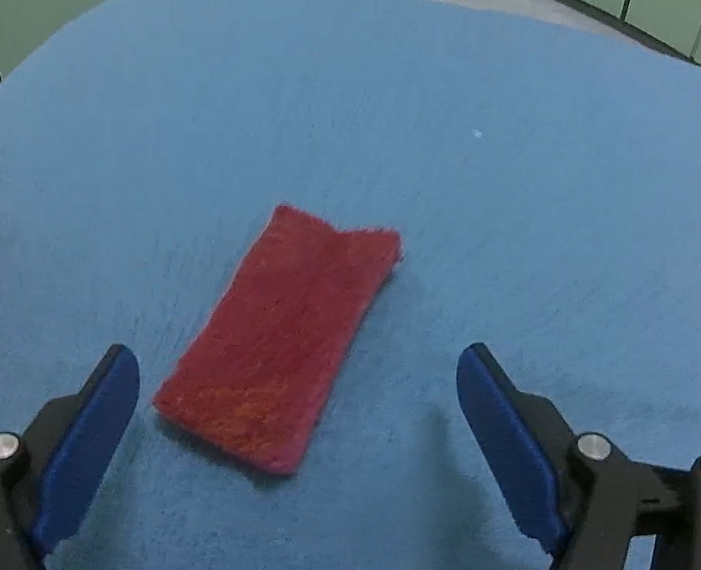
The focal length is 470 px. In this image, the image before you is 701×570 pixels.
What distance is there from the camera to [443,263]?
167mm

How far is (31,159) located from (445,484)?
23.2 centimetres

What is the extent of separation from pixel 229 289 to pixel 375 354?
0.049 m

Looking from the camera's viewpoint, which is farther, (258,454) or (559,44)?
(559,44)

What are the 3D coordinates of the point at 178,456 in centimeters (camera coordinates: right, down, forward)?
(-4.7, 5.0, 12.1)

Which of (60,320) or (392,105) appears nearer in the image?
(60,320)

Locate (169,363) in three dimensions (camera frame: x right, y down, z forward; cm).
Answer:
(-5.5, 2.6, 13.8)

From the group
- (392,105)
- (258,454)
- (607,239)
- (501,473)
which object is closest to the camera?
(501,473)

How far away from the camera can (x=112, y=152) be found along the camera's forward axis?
0.196 meters

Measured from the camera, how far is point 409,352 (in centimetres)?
14.6

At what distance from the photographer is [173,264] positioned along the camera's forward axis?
16.0 cm

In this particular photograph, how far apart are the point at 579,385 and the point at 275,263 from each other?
0.107 meters

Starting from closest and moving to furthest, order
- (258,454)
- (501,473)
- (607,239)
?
1. (501,473)
2. (258,454)
3. (607,239)

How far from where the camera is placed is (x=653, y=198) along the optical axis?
0.196 metres

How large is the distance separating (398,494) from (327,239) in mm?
82

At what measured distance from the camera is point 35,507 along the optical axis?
59 mm

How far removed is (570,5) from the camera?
171.4 centimetres

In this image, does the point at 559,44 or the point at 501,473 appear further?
the point at 559,44

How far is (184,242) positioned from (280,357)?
0.065 m

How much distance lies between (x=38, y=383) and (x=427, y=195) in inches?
6.35

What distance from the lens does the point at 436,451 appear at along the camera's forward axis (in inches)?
5.02

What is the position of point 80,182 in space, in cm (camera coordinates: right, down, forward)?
(-12.1, -4.4, 18.4)

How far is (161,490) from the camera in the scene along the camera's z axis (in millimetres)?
115
